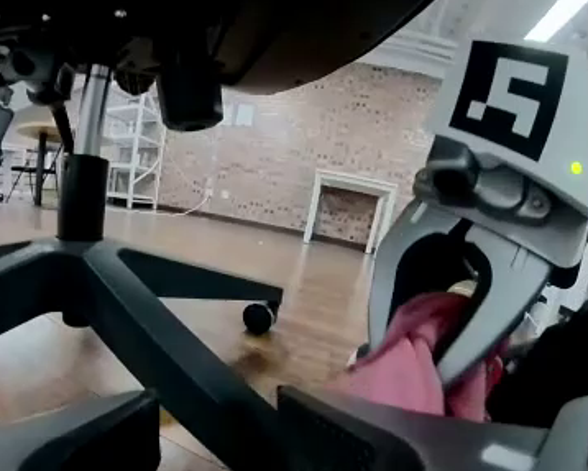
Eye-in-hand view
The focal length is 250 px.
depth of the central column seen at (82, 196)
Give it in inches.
7.2 in
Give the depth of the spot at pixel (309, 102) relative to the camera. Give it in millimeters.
3230 mm
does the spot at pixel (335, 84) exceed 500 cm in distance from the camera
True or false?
False
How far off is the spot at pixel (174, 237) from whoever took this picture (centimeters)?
135.0 cm
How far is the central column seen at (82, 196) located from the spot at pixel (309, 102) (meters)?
3.519 m
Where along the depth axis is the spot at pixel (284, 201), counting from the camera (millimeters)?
3294 mm
